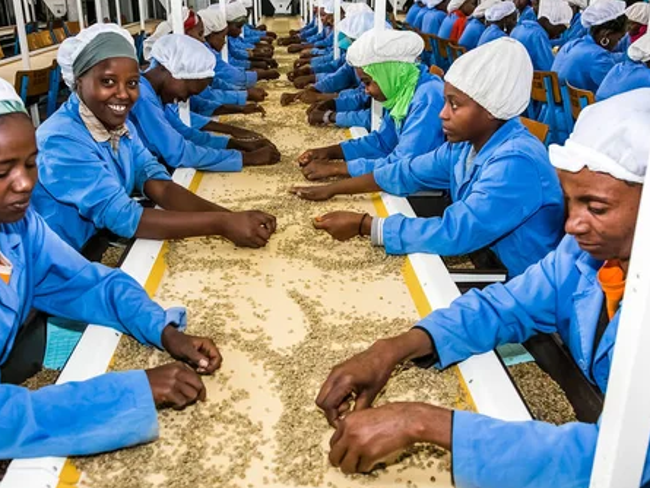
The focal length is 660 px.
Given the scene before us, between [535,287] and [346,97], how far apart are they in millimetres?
3082

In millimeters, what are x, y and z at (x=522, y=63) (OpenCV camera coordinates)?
(627, -576, 2158)

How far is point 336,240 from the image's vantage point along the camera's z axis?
2.12m

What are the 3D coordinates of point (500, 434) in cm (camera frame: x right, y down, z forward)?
(28, 30, 107)

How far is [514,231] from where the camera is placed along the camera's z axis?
86.0 inches

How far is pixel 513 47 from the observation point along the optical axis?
85.0 inches

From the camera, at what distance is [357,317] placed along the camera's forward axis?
1.62 m

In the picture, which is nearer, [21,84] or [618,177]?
[618,177]

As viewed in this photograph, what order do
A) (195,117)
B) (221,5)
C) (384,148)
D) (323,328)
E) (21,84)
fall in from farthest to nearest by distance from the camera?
(221,5)
(21,84)
(195,117)
(384,148)
(323,328)

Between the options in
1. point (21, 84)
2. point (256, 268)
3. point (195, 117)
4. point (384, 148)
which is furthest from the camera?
point (21, 84)

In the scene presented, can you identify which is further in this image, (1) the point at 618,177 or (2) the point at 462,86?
(2) the point at 462,86

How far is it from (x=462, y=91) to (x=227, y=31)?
216 inches

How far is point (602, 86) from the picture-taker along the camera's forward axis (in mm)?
4324

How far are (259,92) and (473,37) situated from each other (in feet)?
12.2

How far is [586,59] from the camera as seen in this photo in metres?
5.14

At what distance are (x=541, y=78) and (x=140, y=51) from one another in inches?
227

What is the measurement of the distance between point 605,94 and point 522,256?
246 cm

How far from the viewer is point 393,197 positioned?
2.60 m

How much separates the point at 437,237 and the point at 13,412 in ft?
4.22

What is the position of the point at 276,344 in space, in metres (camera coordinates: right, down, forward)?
(-0.11, 0.23, 1.49)

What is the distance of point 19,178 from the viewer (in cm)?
128

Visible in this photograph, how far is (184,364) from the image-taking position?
4.25 ft

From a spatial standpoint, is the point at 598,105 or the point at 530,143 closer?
the point at 598,105
